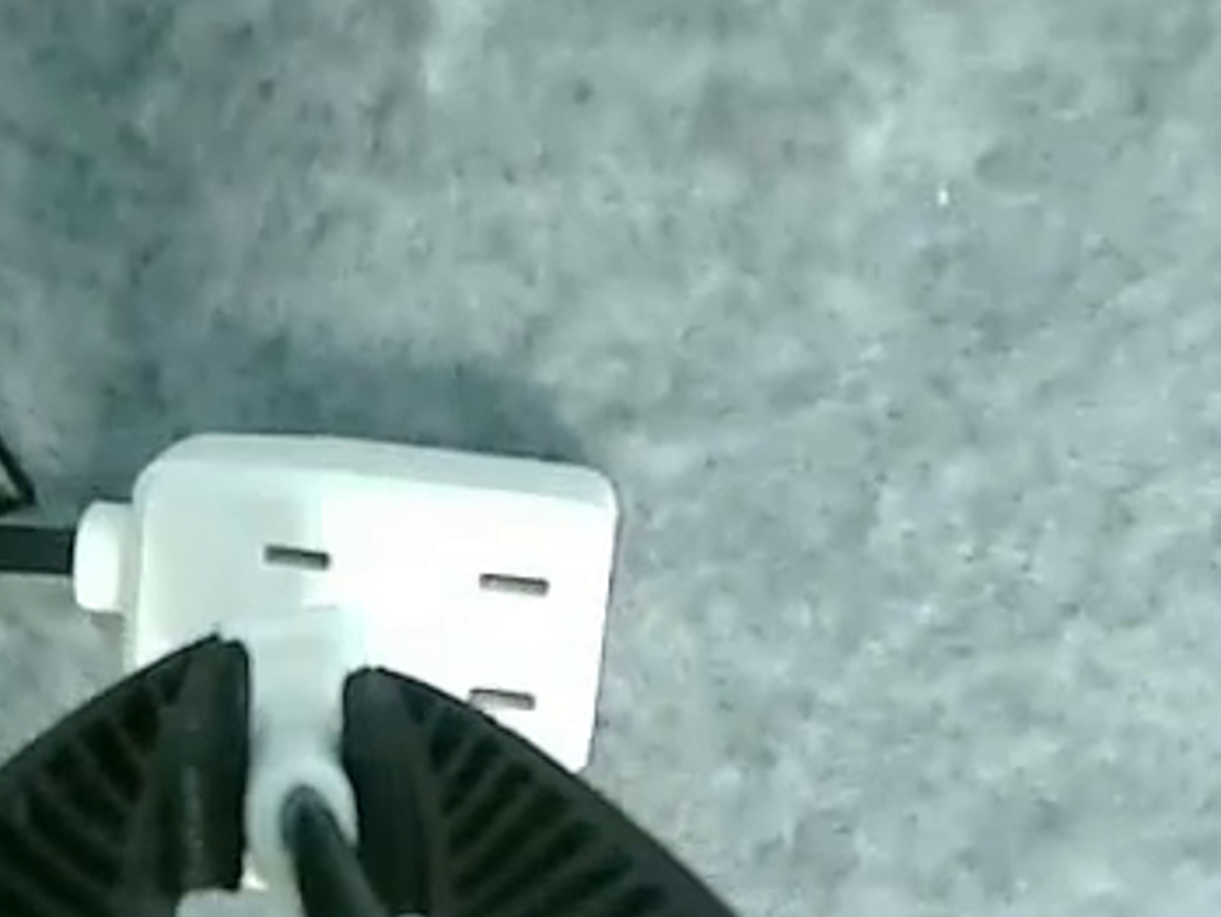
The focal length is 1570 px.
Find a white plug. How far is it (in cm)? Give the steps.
Location: (467, 561)
Edges: (79, 551), (603, 621)
Span in the image = √((603 − 79)² + (621 − 551)²) = 529 px
Physical span ≈ 5.6 cm
Distance from the camera = focal length × physical span ÷ span in the image = 1570 × 5.6 ÷ 529 = 16.6 cm
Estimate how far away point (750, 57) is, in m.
0.161
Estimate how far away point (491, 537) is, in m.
0.154
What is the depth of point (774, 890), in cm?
17.8
